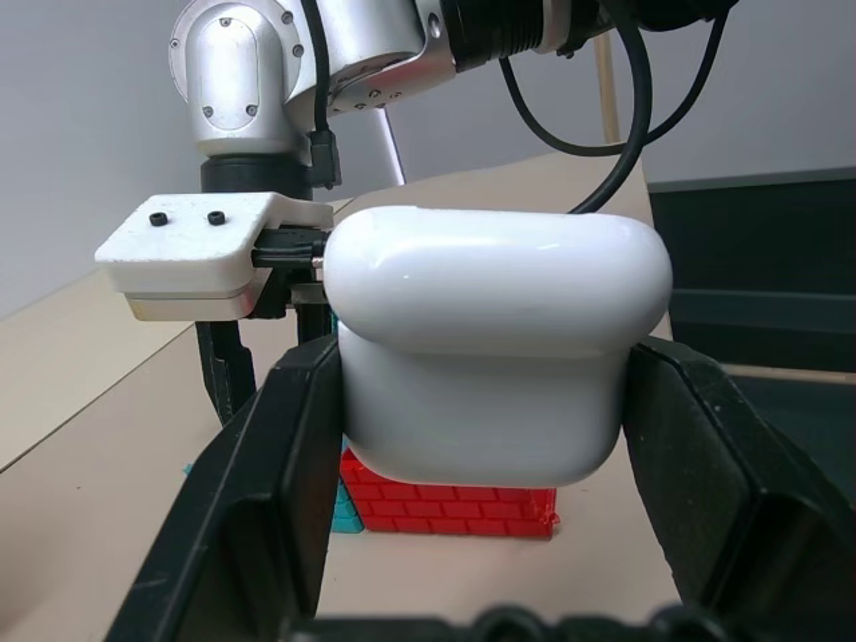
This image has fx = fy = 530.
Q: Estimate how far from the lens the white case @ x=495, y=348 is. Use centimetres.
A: Approximately 7.8 centimetres.
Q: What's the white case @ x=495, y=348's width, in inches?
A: Approximately 1.8 inches.
